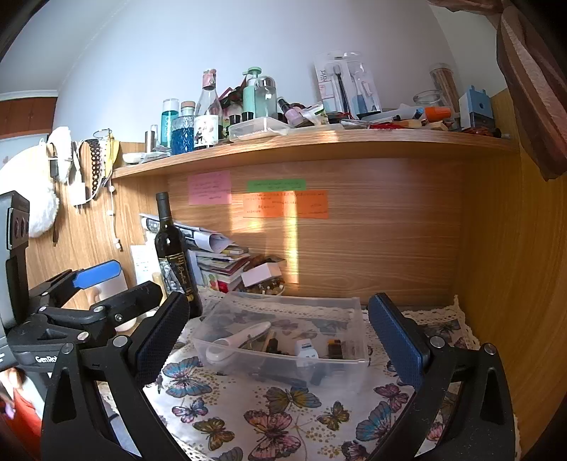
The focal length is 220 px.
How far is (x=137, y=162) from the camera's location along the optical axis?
0.413m

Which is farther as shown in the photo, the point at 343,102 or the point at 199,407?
the point at 343,102

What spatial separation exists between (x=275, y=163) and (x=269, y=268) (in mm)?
237

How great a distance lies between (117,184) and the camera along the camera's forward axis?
1.393 feet

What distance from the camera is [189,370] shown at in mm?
291

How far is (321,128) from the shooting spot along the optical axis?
0.767ft

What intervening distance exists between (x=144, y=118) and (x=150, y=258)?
0.527 m

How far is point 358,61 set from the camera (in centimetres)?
32.6

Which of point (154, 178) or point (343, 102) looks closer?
point (343, 102)

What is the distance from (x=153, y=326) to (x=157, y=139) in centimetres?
47.3

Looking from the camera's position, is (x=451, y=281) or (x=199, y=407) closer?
(x=199, y=407)

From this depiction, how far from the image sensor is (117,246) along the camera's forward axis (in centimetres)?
42.7

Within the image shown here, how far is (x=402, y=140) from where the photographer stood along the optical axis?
7.95 inches

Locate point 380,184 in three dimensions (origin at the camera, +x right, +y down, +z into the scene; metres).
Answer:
(0.213, -0.107, 0.413)

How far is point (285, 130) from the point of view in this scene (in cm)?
24.5

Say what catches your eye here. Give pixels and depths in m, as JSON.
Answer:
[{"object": "butterfly-print cloth", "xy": [283, 414], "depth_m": 0.218}]

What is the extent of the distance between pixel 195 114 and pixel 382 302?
40.9 centimetres

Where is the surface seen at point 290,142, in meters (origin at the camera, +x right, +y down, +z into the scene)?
(0.015, -0.113, 0.248)
